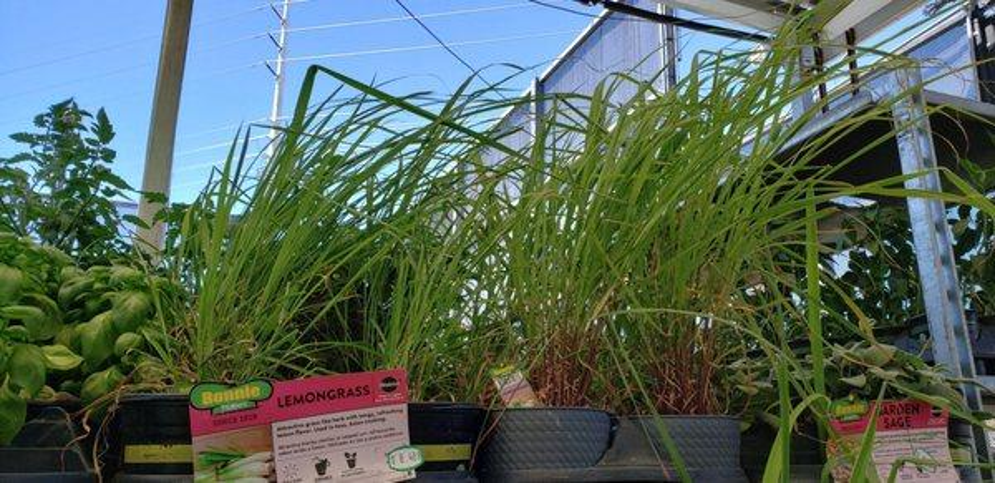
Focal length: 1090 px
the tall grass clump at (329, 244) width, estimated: 420 millimeters
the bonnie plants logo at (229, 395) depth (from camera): 952 millimeters
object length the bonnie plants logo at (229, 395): 72 millimeters
